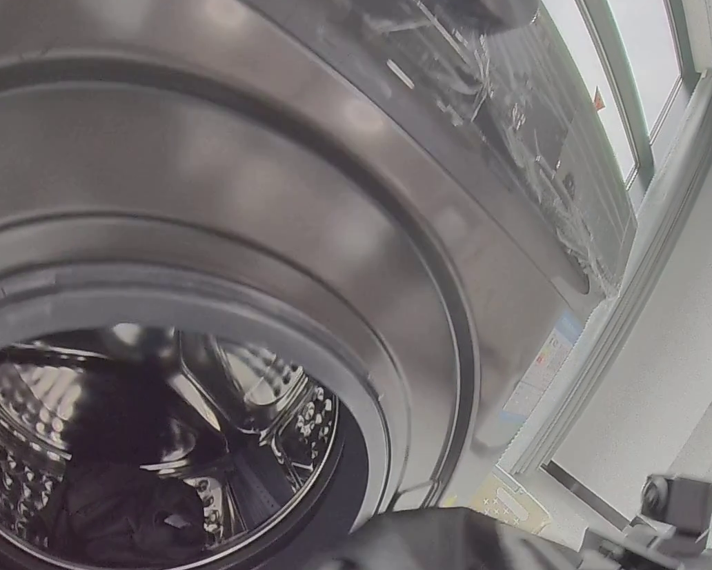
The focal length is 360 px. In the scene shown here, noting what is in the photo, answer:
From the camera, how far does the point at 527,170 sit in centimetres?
17.5

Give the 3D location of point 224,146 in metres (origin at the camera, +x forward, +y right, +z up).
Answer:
(0.125, -0.047, 0.049)

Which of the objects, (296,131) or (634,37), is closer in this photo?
(296,131)

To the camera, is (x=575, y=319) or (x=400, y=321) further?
(x=575, y=319)

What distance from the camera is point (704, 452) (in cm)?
133.0

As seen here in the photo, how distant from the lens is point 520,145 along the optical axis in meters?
0.165

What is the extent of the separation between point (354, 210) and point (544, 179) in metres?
0.110

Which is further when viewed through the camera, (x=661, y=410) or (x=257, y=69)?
(x=661, y=410)

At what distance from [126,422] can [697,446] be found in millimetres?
2630

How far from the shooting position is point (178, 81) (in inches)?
4.18

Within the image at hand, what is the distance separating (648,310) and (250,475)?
2.348m

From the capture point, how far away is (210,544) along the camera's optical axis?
0.299m

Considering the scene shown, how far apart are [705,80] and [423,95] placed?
2.704 meters

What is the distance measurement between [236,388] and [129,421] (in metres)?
0.155

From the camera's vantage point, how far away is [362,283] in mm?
175

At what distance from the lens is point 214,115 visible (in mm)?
118

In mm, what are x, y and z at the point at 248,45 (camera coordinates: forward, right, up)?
(108, -37, 78)

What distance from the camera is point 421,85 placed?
0.447 feet

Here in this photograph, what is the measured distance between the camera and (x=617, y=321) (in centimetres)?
160.9

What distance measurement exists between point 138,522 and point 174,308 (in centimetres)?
30.8

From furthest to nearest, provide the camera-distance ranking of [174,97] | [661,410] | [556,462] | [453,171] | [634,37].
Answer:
1. [556,462]
2. [661,410]
3. [634,37]
4. [453,171]
5. [174,97]

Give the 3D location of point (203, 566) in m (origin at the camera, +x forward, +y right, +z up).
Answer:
(0.271, -0.160, -0.255)

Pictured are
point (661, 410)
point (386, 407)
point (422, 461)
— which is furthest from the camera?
point (661, 410)
